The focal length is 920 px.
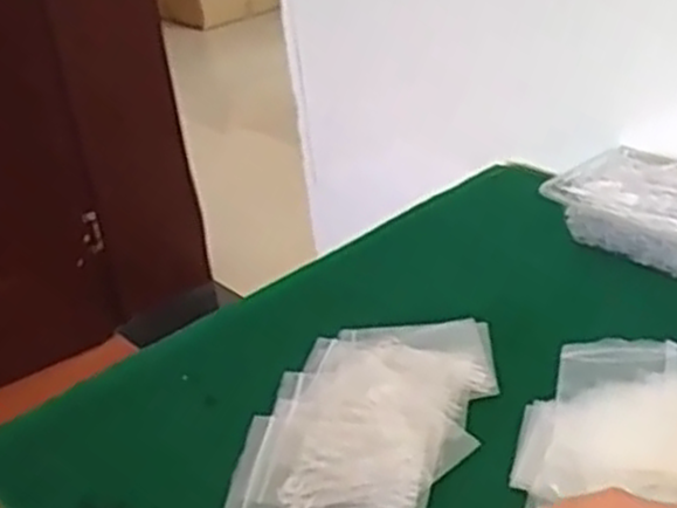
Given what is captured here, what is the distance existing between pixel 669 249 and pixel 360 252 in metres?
0.270

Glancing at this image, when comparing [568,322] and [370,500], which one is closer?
[370,500]

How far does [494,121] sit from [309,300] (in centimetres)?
38.4

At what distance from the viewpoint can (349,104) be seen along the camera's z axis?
116.0 cm

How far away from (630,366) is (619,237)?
18.4 cm

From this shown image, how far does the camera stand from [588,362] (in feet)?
2.103

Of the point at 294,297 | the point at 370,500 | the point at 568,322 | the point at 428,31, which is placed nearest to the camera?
the point at 370,500

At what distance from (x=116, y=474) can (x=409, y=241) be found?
333 millimetres

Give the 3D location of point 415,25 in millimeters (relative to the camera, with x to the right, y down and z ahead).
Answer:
(88, -260, 1044)

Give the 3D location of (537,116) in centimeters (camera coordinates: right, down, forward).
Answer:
(22.0, -15.2, 101.1)

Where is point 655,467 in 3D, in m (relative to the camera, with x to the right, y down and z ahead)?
(0.193, 0.130, 0.554)

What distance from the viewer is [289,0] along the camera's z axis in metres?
1.118

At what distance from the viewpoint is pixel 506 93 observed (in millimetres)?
1022

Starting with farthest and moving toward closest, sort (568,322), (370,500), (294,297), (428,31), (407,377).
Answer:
1. (428,31)
2. (294,297)
3. (568,322)
4. (407,377)
5. (370,500)

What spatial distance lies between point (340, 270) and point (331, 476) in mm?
259

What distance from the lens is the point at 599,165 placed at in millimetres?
842

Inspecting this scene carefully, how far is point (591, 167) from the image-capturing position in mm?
846

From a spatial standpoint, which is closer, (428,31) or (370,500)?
(370,500)

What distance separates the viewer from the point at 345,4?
1.074 meters

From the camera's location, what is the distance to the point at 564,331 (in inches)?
28.04

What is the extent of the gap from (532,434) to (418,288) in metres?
0.220

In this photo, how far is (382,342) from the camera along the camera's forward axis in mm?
694

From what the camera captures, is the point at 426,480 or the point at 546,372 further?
the point at 546,372
